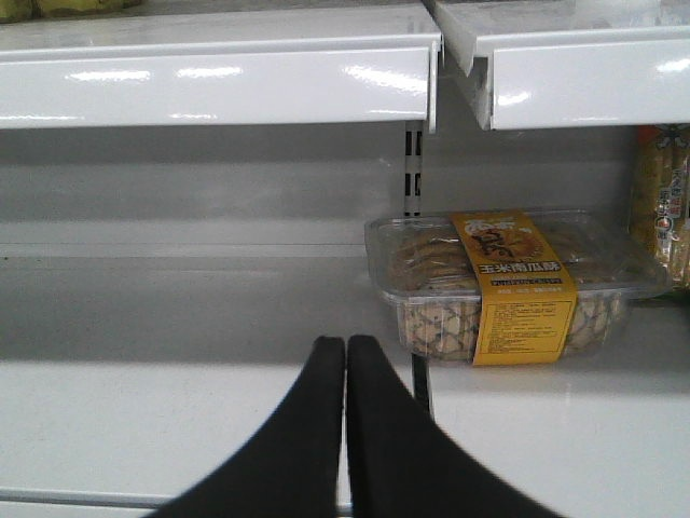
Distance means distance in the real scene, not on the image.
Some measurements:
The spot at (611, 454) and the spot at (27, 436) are 43.9cm apart.
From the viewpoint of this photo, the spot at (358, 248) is 64.4cm away.
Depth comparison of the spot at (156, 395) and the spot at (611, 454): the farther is the spot at (156, 395).
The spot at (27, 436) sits 42.3cm from the camera.
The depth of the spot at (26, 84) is 22.9cm.
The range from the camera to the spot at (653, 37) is 18.5cm.
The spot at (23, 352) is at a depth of 52.3cm.
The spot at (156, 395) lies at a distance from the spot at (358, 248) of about 28.6cm.
